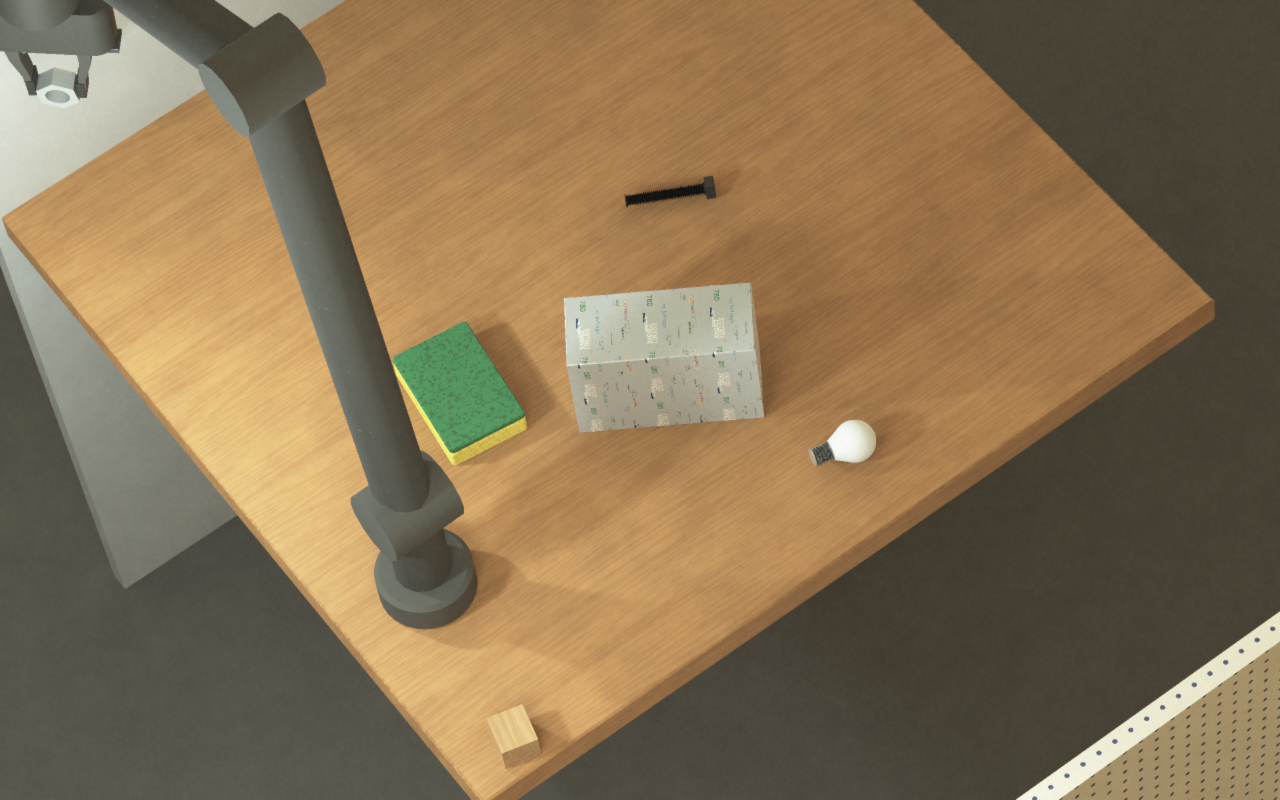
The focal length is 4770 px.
From where the camera sits, does the spot at pixel column 929, row 679 lie nearer than the spot at pixel column 375, row 456? Reply YES or NO.
NO

How far back from the lens is the sponge seen at column 460, row 393?
about 3.96m

need distance the box seen at column 663, row 357 to the nut seen at column 57, row 88
about 0.55m

What's the distance to the block seen at column 514, row 736 from the camera position?
about 3.78m

Estimate the true distance between the spot at pixel column 1144, row 535 and the block seen at column 514, row 736.
about 1.01m

i need the depth for the nut seen at column 57, row 88
about 3.93m

